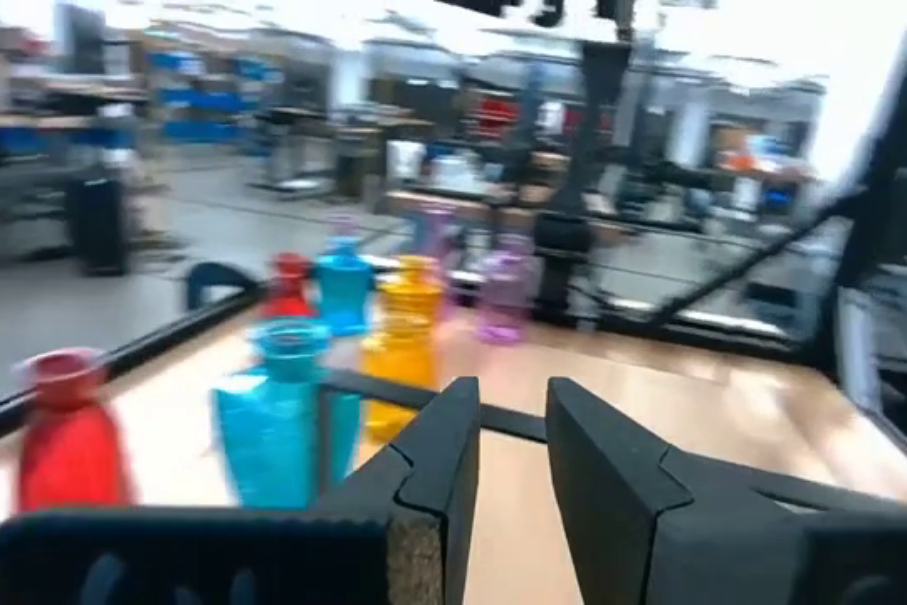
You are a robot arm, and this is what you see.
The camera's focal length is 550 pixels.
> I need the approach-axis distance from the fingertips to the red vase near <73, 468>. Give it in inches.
Moving straight along its axis, the tool tip reaches the level of the red vase near <73, 468> after 5.4 in.
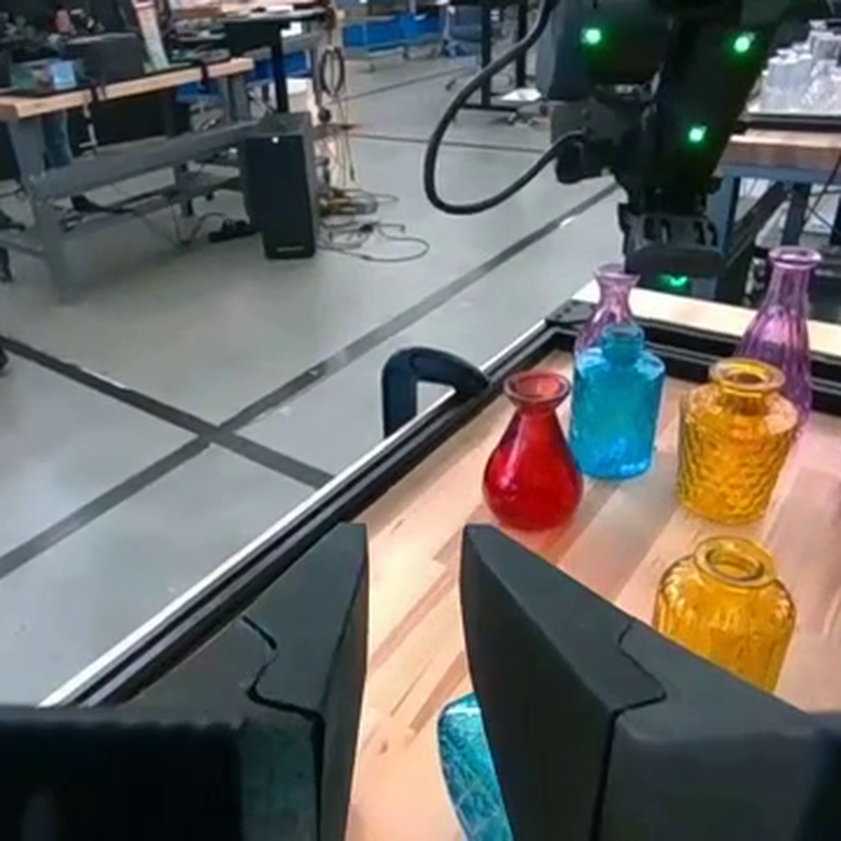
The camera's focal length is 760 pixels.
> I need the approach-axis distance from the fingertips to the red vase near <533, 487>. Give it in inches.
Moving straight along its axis, the tool tip reaches the level of the red vase near <533, 487> after 14.5 in.
